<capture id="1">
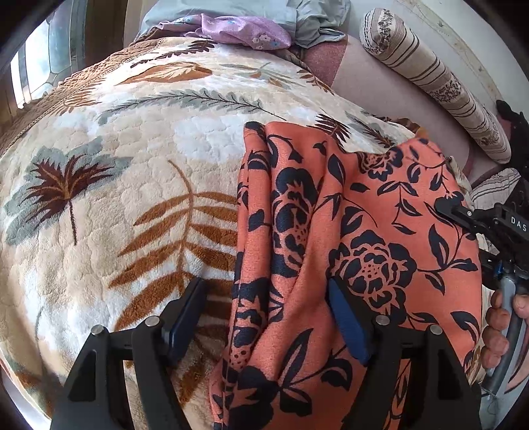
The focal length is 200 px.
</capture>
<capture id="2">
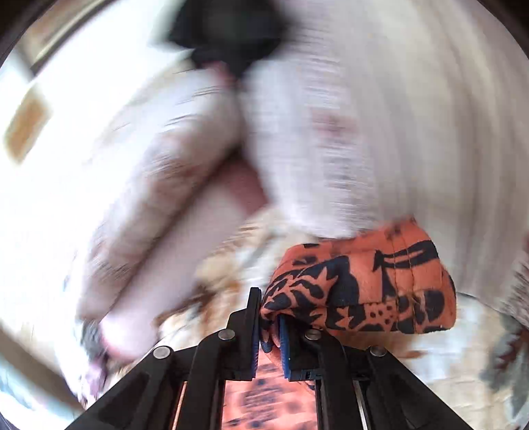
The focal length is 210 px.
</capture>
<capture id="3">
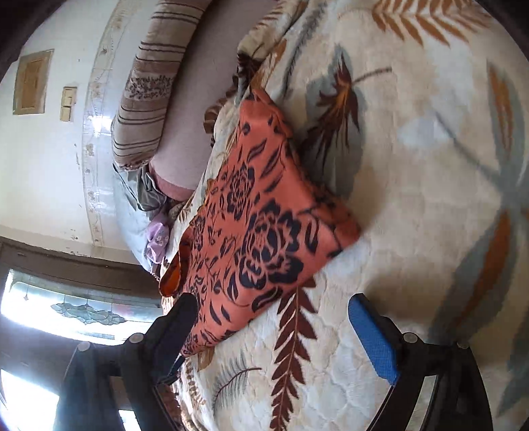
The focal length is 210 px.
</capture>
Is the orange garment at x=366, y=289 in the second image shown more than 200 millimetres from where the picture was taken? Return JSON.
{"value": false}
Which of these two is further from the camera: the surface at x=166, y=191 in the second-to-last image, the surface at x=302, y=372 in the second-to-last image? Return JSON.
{"value": "surface at x=166, y=191 in the second-to-last image"}
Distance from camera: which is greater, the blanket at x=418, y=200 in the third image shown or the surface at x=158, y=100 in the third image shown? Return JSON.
{"value": "surface at x=158, y=100 in the third image shown"}
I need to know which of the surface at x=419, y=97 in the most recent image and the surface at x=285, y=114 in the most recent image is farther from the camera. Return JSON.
{"value": "surface at x=285, y=114 in the most recent image"}
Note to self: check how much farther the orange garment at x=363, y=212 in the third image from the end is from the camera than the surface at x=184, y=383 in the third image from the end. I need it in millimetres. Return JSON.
{"value_mm": 63}
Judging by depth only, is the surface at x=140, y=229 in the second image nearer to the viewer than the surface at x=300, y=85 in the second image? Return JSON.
{"value": false}
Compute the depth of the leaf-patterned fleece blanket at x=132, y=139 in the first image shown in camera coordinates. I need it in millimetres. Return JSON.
{"value_mm": 155}
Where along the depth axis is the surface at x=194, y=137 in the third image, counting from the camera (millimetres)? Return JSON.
{"value_mm": 532}
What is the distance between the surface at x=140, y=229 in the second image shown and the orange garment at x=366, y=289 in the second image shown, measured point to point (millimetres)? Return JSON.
{"value_mm": 456}
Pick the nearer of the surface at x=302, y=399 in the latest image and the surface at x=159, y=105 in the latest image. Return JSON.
{"value": "surface at x=302, y=399 in the latest image"}
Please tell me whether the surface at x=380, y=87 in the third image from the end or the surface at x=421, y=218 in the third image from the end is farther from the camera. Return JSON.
{"value": "surface at x=380, y=87 in the third image from the end"}
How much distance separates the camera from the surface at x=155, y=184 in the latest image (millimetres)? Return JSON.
{"value_mm": 670}
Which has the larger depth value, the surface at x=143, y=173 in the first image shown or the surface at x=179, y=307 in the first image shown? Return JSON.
{"value": "surface at x=143, y=173 in the first image shown"}
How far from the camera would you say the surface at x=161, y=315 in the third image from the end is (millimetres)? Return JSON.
{"value_mm": 75}
